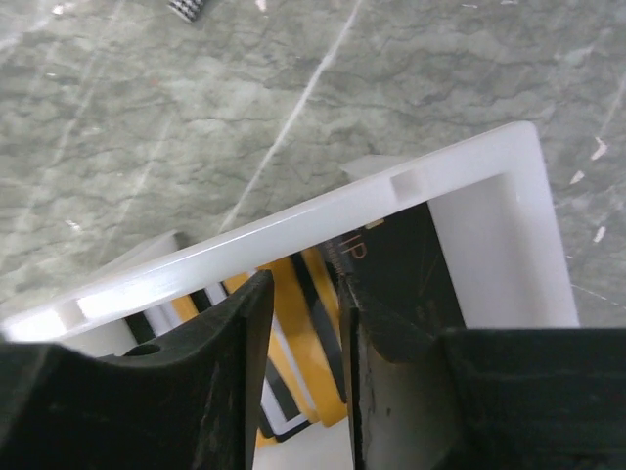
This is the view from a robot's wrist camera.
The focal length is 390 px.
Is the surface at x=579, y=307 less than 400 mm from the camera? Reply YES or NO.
YES
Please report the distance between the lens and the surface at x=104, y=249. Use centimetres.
It's about 17.0 cm away.
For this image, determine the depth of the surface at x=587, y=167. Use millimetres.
That's 179 mm.
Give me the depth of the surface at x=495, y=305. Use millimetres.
Somewhere near 138 mm.
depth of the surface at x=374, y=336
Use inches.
Around 3.3 in.
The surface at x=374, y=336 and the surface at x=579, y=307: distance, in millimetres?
165 mm
